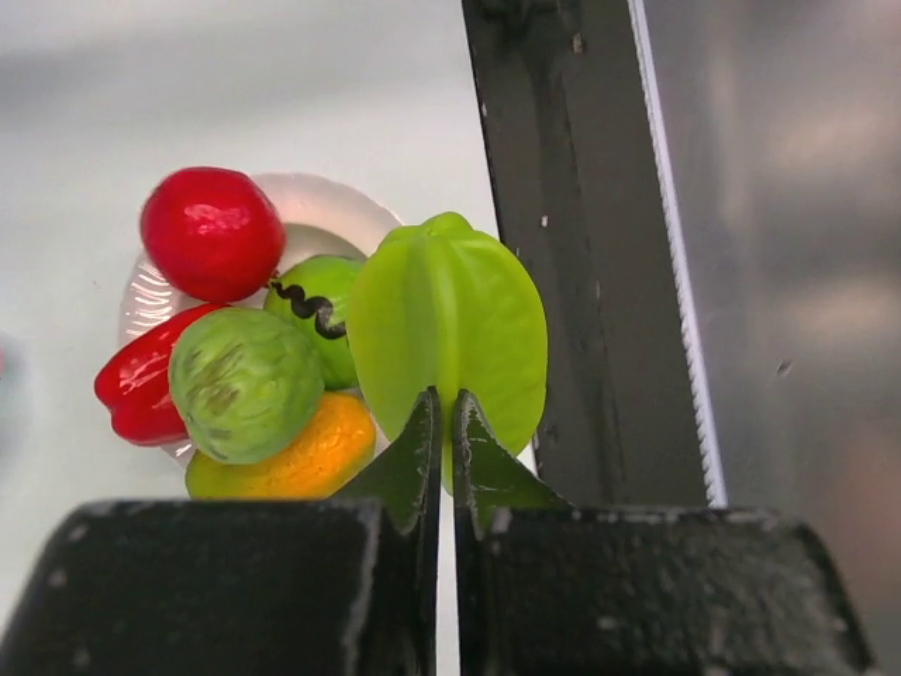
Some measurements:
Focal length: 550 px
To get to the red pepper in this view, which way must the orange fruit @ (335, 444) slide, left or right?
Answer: left
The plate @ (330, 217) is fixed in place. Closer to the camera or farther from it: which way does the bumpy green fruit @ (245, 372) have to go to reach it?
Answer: farther
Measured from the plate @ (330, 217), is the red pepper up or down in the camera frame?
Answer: down
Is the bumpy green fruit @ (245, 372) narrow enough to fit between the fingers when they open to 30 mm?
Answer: no
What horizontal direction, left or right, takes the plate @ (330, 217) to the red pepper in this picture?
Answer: left
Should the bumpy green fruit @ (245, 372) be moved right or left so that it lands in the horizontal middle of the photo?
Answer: right
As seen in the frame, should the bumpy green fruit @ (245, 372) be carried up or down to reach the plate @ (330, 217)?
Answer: up
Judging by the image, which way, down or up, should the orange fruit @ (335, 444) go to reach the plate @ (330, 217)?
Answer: up
